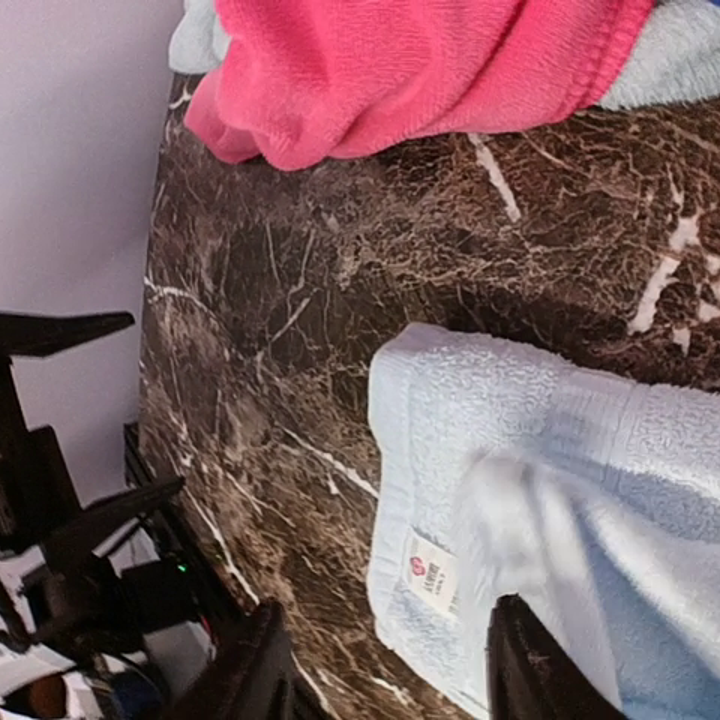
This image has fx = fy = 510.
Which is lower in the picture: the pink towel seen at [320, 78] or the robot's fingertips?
the robot's fingertips
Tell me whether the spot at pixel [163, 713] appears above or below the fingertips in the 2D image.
below
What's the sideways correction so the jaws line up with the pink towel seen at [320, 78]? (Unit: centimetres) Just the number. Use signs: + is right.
-1.9
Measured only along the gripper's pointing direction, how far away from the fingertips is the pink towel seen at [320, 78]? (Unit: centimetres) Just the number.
8.5
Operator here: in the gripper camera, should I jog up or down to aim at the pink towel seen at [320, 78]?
up
